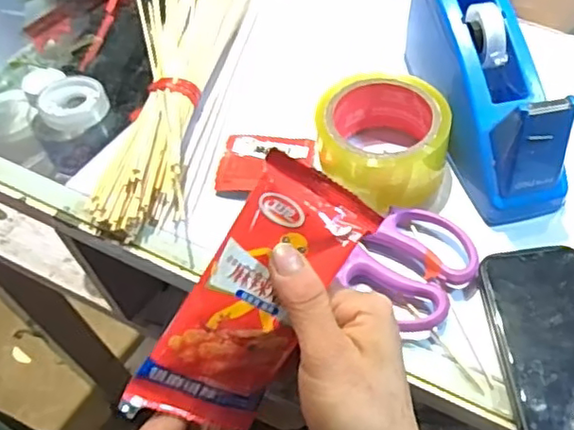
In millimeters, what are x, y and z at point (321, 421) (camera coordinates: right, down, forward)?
(17, 89, 261)

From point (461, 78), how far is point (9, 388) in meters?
1.106

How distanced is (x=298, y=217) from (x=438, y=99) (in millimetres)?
212

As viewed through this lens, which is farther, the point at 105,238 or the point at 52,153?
the point at 52,153

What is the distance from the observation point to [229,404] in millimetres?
316

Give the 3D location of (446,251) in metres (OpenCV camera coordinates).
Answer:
(0.120, 0.027, 0.427)

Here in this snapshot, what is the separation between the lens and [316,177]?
292mm

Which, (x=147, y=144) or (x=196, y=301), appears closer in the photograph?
(x=196, y=301)

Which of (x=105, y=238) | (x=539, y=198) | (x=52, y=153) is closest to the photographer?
(x=539, y=198)

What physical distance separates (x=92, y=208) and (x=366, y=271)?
202 millimetres

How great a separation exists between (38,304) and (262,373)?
708mm

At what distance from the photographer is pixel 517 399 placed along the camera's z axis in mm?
340

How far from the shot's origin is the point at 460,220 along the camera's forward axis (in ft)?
1.446

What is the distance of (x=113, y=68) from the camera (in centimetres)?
62.5

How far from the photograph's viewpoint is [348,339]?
0.878 ft

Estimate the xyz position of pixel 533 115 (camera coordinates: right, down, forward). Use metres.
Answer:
(0.161, -0.065, 0.362)

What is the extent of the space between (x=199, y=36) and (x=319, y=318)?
37.6 centimetres

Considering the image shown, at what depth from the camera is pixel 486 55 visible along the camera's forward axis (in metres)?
0.425

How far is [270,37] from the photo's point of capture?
62.0 centimetres

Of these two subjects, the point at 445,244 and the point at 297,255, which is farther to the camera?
the point at 445,244

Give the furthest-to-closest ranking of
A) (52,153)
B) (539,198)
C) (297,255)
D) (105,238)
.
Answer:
(52,153)
(105,238)
(539,198)
(297,255)

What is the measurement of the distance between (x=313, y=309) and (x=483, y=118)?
0.228m

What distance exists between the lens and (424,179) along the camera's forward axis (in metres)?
0.437
